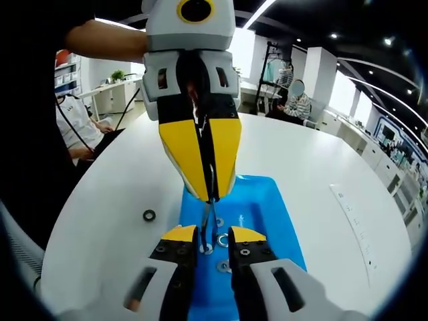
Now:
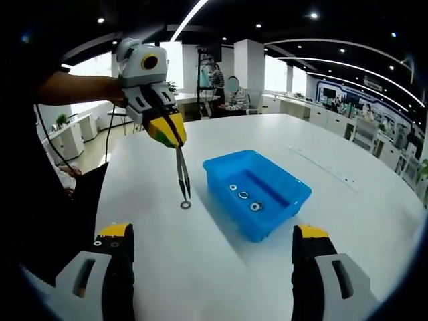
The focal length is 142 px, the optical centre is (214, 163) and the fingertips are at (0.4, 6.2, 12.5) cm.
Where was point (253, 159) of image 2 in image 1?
[267, 193]
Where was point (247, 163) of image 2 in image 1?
[259, 195]
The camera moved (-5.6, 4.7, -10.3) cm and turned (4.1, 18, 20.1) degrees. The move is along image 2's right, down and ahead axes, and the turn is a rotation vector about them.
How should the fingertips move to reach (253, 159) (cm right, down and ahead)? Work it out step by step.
In image 1: (267, 193)
Lens distortion: small
Without the rotation = (267, 193) rotated by (-4.1, -18, -20.1) degrees = (230, 190)
Shift in y = 190 − 159 = 31 px
Pixels from centre = 190 − 163 = 27 px
Depth = (focal length × move down − pixels from centre × move ahead) / shift = (142 × 4.7 − 27 × (-10.3)) / 31 = (667.4 − (-278.1)) / 31 = 945.5 / 31 = 30.5 cm
Right of the camera = (x − centre x) × depth / focal length = (253 − 214) × 30.5 / 142 = 8.4 cm
Down from the camera = (y − centre y) × depth / focal length = (159 − 163) × 30.5 / 142 = -0.9 cm
From the fingertips = (right, down, depth) − fingertips = (8.4, -0.9, 30.5) − (0.4, 6.2, 12.5) = (8.0, -7.1, 18.0) cm
Between the fingers? no
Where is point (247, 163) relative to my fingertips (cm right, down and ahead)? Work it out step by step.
In image 1: (259, 195)
Lens distortion: small
Without the rotation = (259, 195) rotated by (-4.1, -18, -20.1) degrees = (224, 194)
Shift in y = 194 − 163 = 31 px
Pixels from centre = 194 − 163 = 31 px
Depth = (focal length × move down − pixels from centre × move ahead) / shift = (142 × 4.7 − 31 × (-10.3)) / 31 = (667.4 − (-319.3)) / 31 = 986.7 / 31 = 31.8 cm
Right of the camera ≈ 7.6 cm
Down from the camera ≈ 0.0 cm
From the fingertips = (right, down, depth) − fingertips = (7.6, 0.0, 31.8) − (0.4, 6.2, 12.5) = (7.2, -6.2, 19.3) cm
Between the fingers? no
